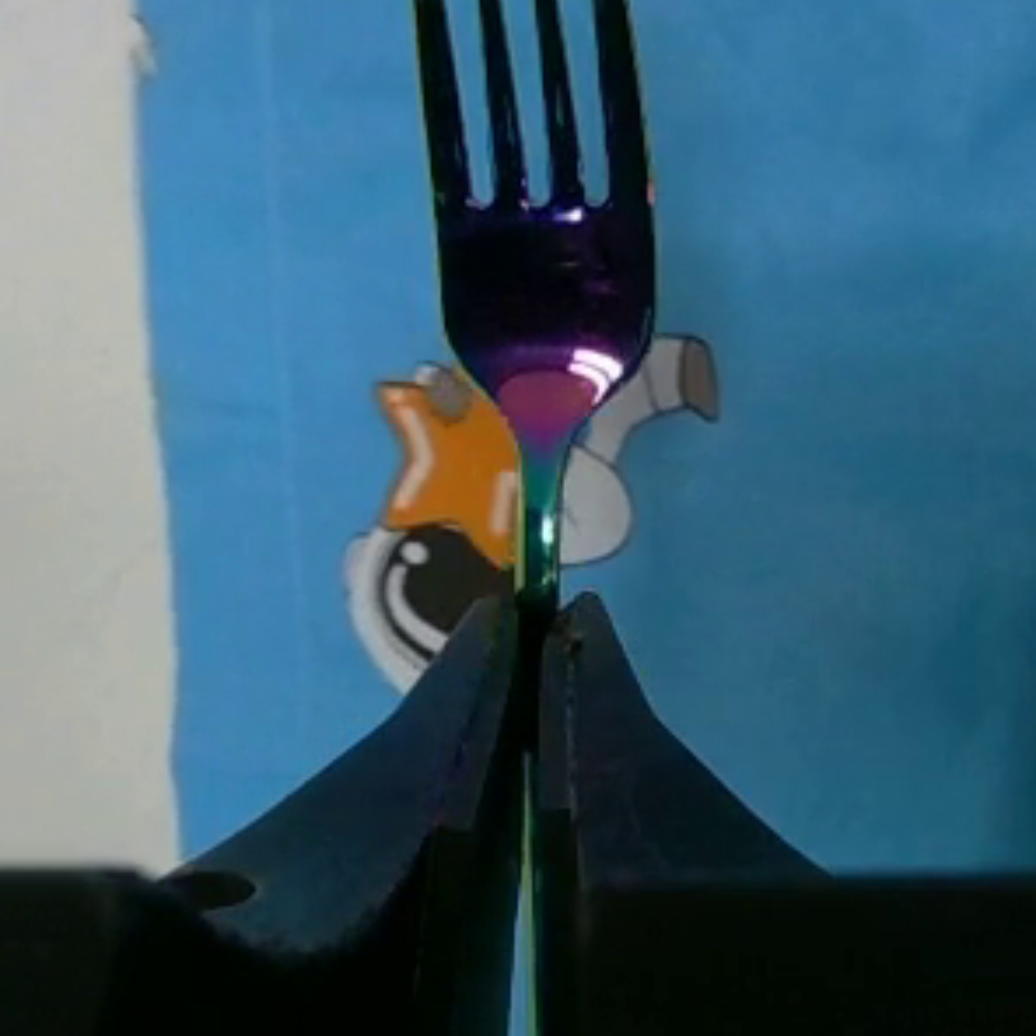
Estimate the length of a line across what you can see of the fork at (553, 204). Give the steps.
Actual size ~ 2.2 cm
Edges: (437, 216), (649, 196)
Size in the image = sqrt((649 - 437)**2 + (216 - 196)**2) = 213 px
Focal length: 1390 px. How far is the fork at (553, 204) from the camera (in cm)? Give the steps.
Depth = focal length * actual size / size in the image = 1390 * 2.2 / 213 = 14.4 cm
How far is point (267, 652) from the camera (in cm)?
23.4
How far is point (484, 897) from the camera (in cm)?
8.3
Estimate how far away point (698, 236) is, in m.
0.180
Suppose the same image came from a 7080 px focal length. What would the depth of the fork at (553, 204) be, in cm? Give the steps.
Depth = focal length * actual size / size in the image = 7080 * 2.2 / 213 = 73.1 cm
